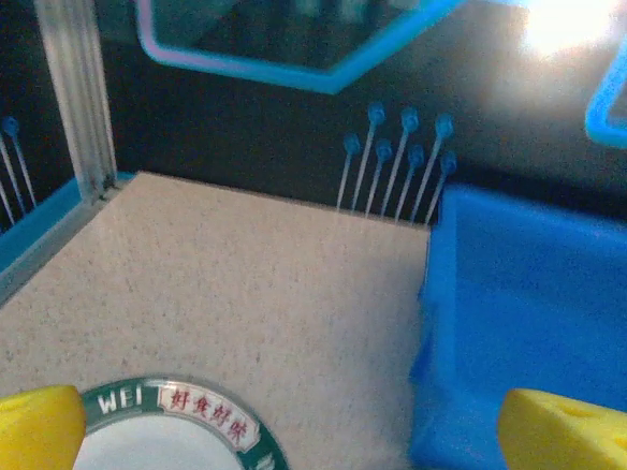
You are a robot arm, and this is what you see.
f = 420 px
- Is it true that the part of the green-rimmed white plate at (172, 445) is anywhere but the left half of the image?
a: yes b: no
- b
- Trimming one side off the image so that the blue plastic bin at (525, 289) stays in, which side goes, the left or right?
a: left b: right
- a
